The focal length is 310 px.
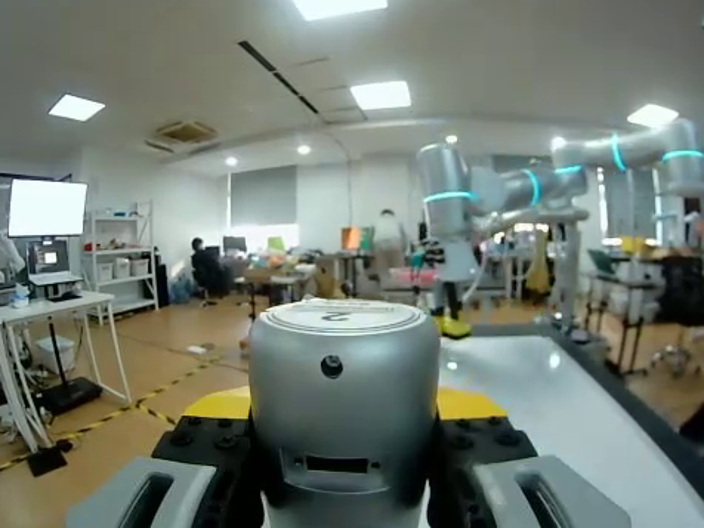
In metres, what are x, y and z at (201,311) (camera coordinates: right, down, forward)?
(-2.218, 0.713, 4.238)

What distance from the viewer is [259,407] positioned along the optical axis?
7.4cm

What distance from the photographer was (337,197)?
5059 millimetres

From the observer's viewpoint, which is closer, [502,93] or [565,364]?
[565,364]

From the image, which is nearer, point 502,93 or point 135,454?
point 135,454

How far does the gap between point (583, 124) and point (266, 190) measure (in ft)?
17.278

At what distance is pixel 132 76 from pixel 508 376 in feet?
10.993

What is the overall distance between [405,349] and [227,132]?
4663mm

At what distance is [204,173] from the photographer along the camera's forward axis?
17.500 ft

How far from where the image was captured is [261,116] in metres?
3.545

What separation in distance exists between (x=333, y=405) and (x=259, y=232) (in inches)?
220.38

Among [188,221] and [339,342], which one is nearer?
[339,342]

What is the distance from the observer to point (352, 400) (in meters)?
0.066

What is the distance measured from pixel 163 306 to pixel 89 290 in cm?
137.2

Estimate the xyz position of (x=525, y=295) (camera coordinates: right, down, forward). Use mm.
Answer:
(2586, 478, 4154)

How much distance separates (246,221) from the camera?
543.6 centimetres

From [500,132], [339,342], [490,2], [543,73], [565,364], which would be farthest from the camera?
[500,132]

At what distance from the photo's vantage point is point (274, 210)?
17.413ft

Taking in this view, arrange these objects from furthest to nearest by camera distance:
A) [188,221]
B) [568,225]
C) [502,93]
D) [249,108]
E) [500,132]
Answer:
[188,221]
[500,132]
[249,108]
[502,93]
[568,225]

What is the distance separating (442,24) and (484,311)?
2.088m

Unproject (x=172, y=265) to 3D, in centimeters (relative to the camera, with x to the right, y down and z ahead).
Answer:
(-310.5, 4.4, 479.8)

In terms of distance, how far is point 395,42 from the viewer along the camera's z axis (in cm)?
209.5

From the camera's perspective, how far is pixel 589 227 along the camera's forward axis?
375.4 centimetres
